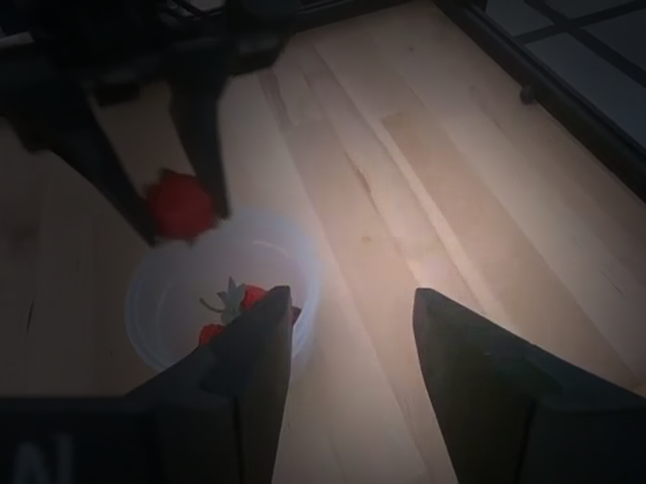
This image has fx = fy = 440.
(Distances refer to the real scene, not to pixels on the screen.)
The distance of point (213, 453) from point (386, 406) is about 25.0 cm.
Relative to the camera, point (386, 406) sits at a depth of 27.4 cm.
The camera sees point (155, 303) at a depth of 26.5 cm.
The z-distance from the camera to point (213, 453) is 4.4 cm.
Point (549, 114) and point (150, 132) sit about 40.2 cm from each other.
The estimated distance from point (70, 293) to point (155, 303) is 13.1 cm.
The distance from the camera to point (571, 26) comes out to 201.4 cm.
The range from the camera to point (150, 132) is 45.8 cm.
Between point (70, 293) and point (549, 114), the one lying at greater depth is point (549, 114).
